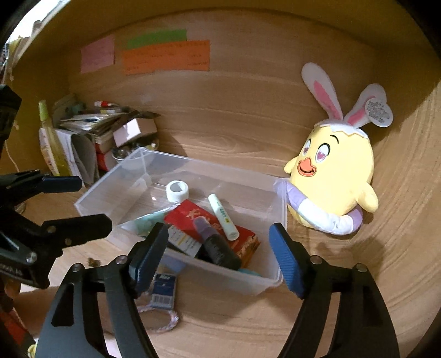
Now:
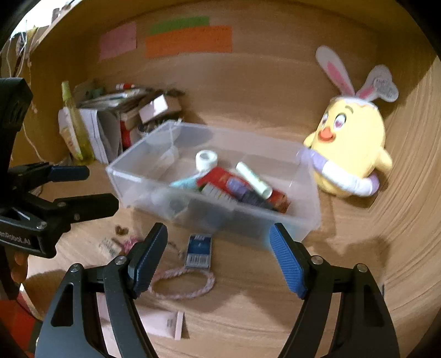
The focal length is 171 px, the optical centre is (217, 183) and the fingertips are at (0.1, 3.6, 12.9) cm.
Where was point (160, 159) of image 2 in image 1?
[133, 186]
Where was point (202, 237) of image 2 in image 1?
[167, 276]
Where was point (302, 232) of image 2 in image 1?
[260, 288]
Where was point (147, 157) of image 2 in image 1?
[121, 183]
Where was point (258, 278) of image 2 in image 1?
[221, 318]
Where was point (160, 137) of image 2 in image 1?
[133, 164]
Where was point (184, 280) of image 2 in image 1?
[150, 316]
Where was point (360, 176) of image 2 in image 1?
[340, 214]
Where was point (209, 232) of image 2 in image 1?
[174, 271]
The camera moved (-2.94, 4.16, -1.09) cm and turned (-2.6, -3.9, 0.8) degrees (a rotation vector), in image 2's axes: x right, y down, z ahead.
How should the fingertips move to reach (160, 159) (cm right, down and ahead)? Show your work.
Same point in image 1: (133, 186)
Lens distortion: too large to triangulate
Depth by eye ≈ 30.3 cm
Right of the camera ≈ -10.6 cm
Down from the camera ≈ -4.5 cm
Offset = (right, down, depth) − fingertips = (-10.6, -4.5, 30.3) − (0.1, 3.6, 12.9) = (-10.7, -8.1, 17.4) cm
Would closing now pinch that exact spot? no
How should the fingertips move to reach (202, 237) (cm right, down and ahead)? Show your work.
Same point in image 1: (167, 276)
Lens distortion: too large to triangulate
Depth by eye ≈ 20.3 cm
Right of the camera ≈ -1.8 cm
Down from the camera ≈ 6.7 cm
Offset = (right, down, depth) − fingertips = (-1.8, 6.7, 20.3) − (0.1, 3.6, 12.9) = (-1.9, 3.1, 7.4) cm
Would closing now pinch that exact spot? no
